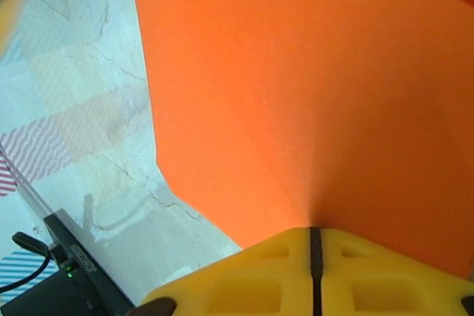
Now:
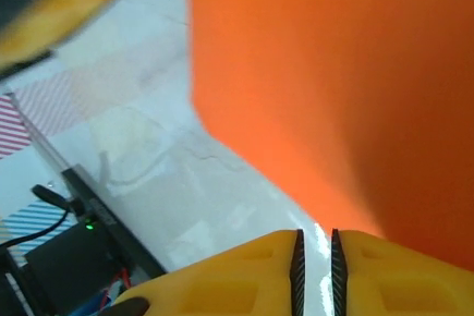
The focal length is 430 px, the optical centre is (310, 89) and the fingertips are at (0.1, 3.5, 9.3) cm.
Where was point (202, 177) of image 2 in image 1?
[168, 223]
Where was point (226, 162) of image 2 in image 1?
[186, 210]
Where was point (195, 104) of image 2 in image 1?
[155, 154]
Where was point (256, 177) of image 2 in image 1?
[210, 226]
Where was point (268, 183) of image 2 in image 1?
[221, 233]
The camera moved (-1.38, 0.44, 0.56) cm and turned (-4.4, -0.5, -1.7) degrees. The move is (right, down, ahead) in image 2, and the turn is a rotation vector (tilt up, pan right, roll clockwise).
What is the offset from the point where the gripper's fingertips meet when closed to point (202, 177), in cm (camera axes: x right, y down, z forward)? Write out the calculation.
Same point in image 1: (168, 223)
Lens distortion: small
With the camera's turn undone = (168, 223) rotated by (4.4, 0.5, 1.7) degrees = (172, 183)
Shift in x = 172 - 202 = -30 px
Pixels from centre = 172 - 310 = -138 px
Depth = (focal length * move right - pixels from centre * move ahead) / shift = (430 * (-1.38) - (-138) * 0.56) / (-30) = (-593.4 - (-77.28)) / (-30) = -516.12 / (-30) = 17.2 cm
Right of the camera = (x - centre x) * depth / focal length = (202 - 310) * 17.2 / 430 = -4.3 cm
Down from the camera = (y - centre y) * depth / focal length = (177 - 89) * 17.2 / 430 = 3.5 cm
From the fingertips = (right, down, depth) - fingertips = (-4.3, 3.5, 17.2) - (0.1, 3.5, 9.3) = (-4.4, 0.0, 7.9) cm
Between the fingers? no
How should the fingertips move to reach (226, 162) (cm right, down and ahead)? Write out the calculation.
Same point in image 1: (186, 210)
Lens distortion: small
With the camera's turn undone = (186, 210) rotated by (4.4, 0.5, 1.7) degrees = (189, 171)
Shift in x = 189 - 226 = -37 px
Pixels from centre = 189 - 310 = -121 px
Depth = (focal length * move right - pixels from centre * move ahead) / shift = (430 * (-1.38) - (-121) * 0.56) / (-37) = (-593.4 - (-67.76)) / (-37) = -525.64 / (-37) = 14.2 cm
Right of the camera = (x - centre x) * depth / focal length = (226 - 310) * 14.2 / 430 = -2.8 cm
Down from the camera = (y - centre y) * depth / focal length = (162 - 89) * 14.2 / 430 = 2.4 cm
From the fingertips = (right, down, depth) - fingertips = (-2.8, 2.4, 14.2) - (0.1, 3.5, 9.3) = (-2.9, -1.1, 4.9) cm
Between the fingers? no
